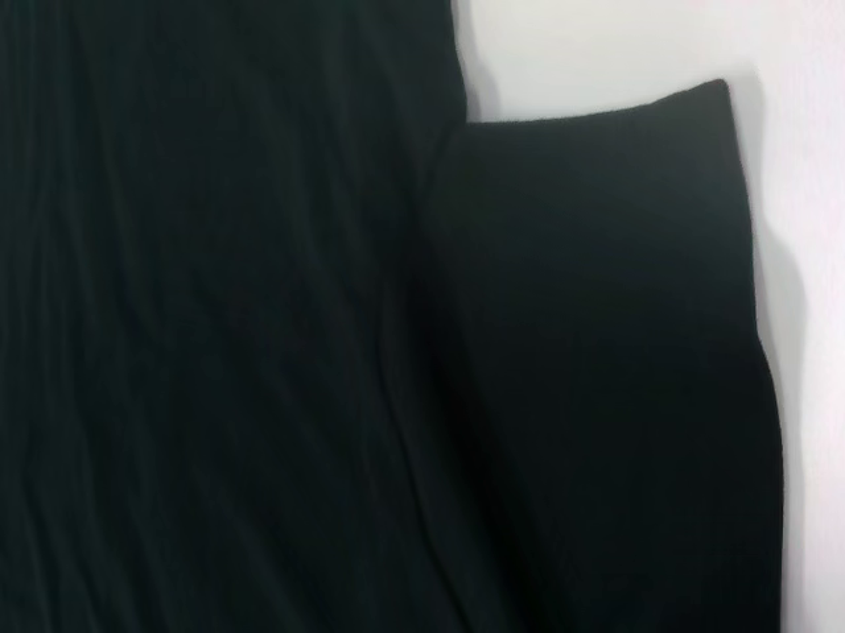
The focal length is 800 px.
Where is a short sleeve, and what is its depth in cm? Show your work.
Location: (621, 331)
Opposite edges: (469, 396), (763, 354)
Size in pixels = √((763 − 469)² + (396 − 354)²) = 297 px
True size ≈ 8.2 cm
Depth = focal length × true size / size in pixels = 800 × 8.2 / 297 = 22.1 cm
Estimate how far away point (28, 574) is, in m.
0.350
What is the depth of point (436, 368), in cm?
24.5
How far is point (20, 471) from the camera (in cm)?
36.7
